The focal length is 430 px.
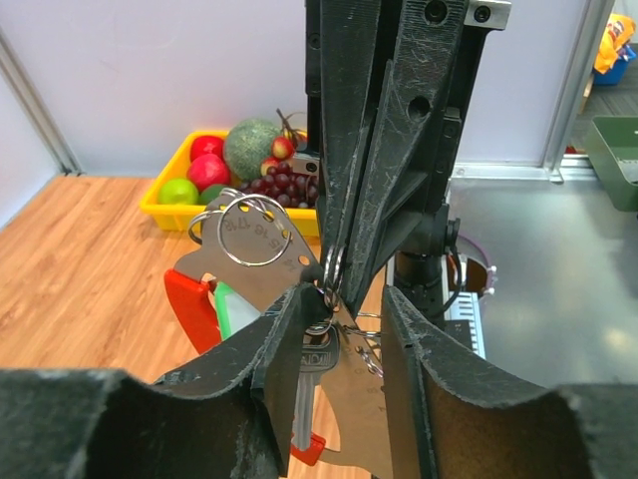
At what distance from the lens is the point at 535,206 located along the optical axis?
723 millimetres

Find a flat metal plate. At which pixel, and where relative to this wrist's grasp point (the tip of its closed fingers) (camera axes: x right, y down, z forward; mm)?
(264,285), offset (-27, -2, 10)

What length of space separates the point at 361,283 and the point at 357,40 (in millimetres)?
87

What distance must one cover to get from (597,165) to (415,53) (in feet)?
2.531

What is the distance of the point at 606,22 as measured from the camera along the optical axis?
61.8 cm

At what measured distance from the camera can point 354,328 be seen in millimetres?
155

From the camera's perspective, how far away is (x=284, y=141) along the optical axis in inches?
29.03

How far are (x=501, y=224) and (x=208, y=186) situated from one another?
0.507 m

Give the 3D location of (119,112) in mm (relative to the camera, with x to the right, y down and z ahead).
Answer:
(-403, -257, 894)

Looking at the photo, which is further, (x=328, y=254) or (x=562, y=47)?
(x=562, y=47)

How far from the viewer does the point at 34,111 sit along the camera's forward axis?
2.931 ft

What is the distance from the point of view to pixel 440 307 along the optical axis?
0.580m

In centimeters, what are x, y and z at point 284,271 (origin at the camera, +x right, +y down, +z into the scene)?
(-1.2, 1.2, 15.6)

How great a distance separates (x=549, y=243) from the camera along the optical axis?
65.4cm

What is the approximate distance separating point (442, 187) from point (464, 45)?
0.062 m

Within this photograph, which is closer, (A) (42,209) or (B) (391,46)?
(B) (391,46)

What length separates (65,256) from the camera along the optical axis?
29.45 inches

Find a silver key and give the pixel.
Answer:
(309, 395)

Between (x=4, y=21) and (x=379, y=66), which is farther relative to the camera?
(x=4, y=21)

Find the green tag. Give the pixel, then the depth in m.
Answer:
[230, 310], 0.164 m
